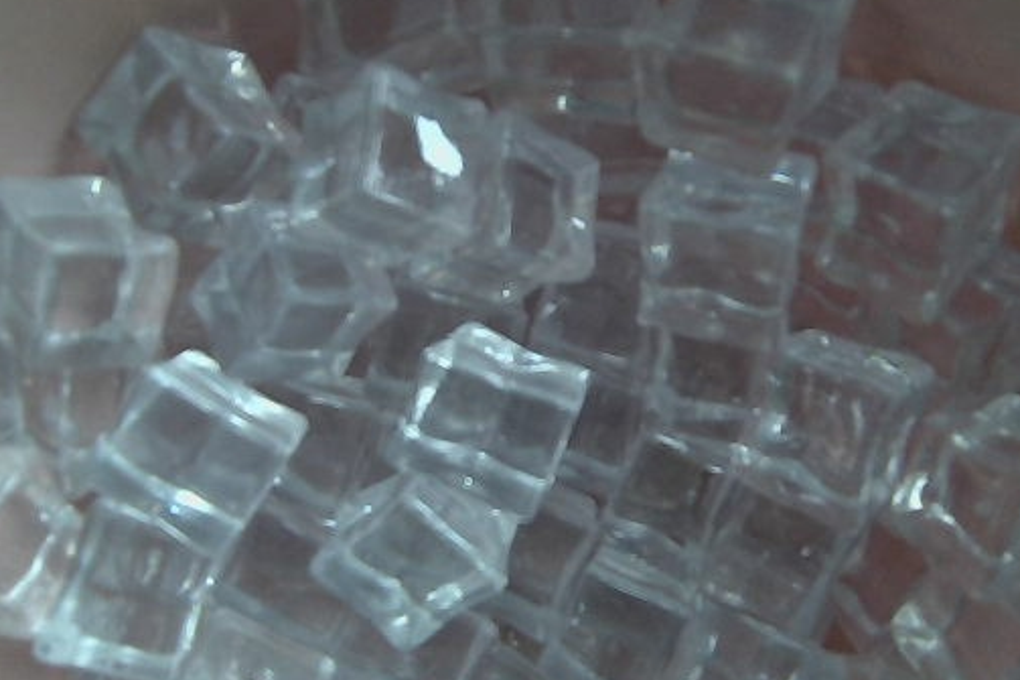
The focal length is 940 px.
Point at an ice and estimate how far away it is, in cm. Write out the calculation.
Pixel: (743, 47)
Edges: (647, 32), (834, 78)
Apparent span = sqrt((834 - 647)**2 + (78 - 32)**2) = 193 px
Real span ~ 2.6 cm
Depth = focal length * real span / apparent span = 940 * 2.6 / 193 = 12.7 cm
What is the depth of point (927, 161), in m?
0.129
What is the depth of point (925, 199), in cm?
12.9
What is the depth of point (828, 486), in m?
0.145
